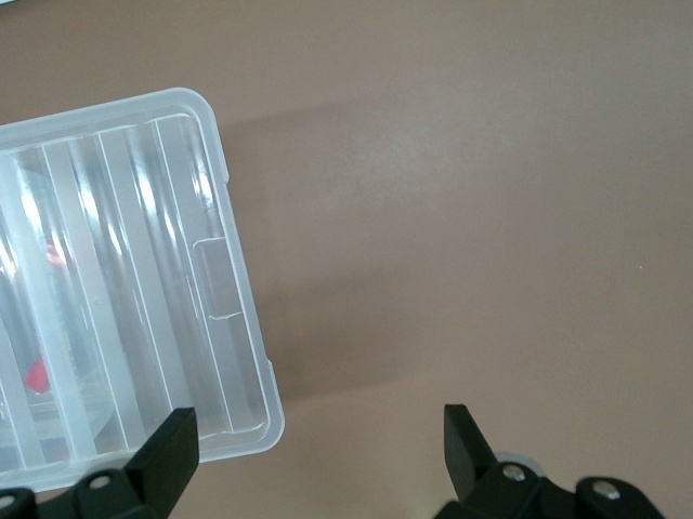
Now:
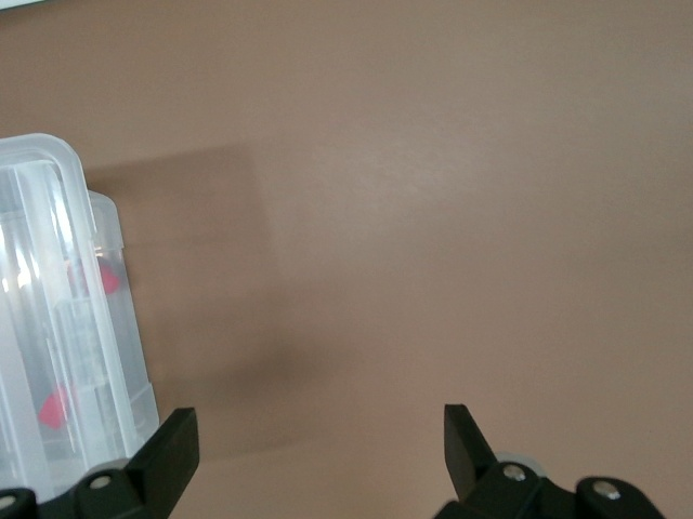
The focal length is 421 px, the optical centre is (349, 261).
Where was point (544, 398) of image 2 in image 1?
[487, 364]
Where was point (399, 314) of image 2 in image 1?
[348, 286]
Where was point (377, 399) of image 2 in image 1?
[330, 366]
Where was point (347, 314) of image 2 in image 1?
[300, 287]
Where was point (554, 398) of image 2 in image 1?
[497, 364]
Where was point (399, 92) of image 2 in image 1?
[341, 79]
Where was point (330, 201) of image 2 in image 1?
[281, 183]
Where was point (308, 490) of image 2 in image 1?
[270, 449]
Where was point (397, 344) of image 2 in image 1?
[348, 315]
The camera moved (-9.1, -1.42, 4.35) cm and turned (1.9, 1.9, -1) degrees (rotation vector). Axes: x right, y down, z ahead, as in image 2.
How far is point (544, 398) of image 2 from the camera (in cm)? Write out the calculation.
Match in image 1: (487, 364)
Lens distortion: small
With the camera's turn undone = (487, 364) rotated by (-1.9, -1.9, 1) degrees = (471, 380)
Parallax in x = 471 − 544 = -73 px
Pixels from centre = 471 − 349 = 122 px
Depth = (focal length × move right − pixels from centre × move ahead) / parallax = (421 × (-9.1) − 122 × 4.35) / (-73) = (-3831.1 − 530.7) / (-73) = -4361.8 / (-73) = 59.8 cm
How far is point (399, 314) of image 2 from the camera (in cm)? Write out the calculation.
Match in image 1: (348, 286)
Lens distortion: small
With the camera's turn undone = (348, 286) rotated by (-1.9, -1.9, 1) degrees = (333, 300)
Parallax in x = 333 − 399 = -66 px
Pixels from centre = 333 − 349 = -16 px
Depth = (focal length × move right − pixels from centre × move ahead) / parallax = (421 × (-9.1) − (-16) × 4.35) / (-66) = (-3831.1 − (-69.6)) / (-66) = -3761.5 / (-66) = 57.0 cm
